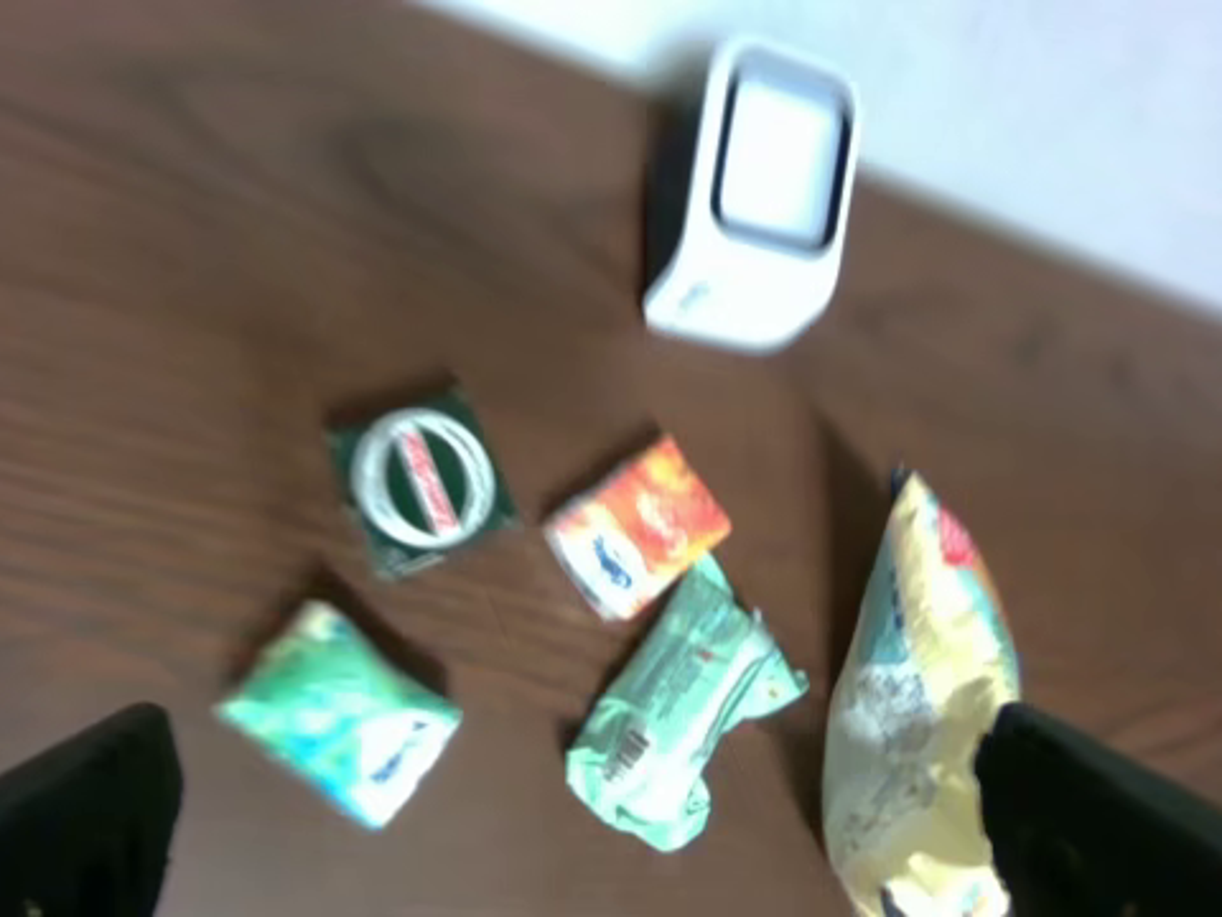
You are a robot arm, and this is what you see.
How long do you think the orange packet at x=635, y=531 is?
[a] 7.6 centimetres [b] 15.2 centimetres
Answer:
[a] 7.6 centimetres
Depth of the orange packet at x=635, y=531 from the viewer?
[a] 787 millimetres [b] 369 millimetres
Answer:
[b] 369 millimetres
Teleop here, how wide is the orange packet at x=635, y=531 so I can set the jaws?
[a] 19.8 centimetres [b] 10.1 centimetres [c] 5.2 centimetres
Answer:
[c] 5.2 centimetres
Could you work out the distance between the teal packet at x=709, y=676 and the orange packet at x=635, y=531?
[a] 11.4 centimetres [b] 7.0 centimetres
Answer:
[b] 7.0 centimetres
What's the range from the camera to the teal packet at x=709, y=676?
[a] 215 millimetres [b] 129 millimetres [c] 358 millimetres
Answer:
[c] 358 millimetres
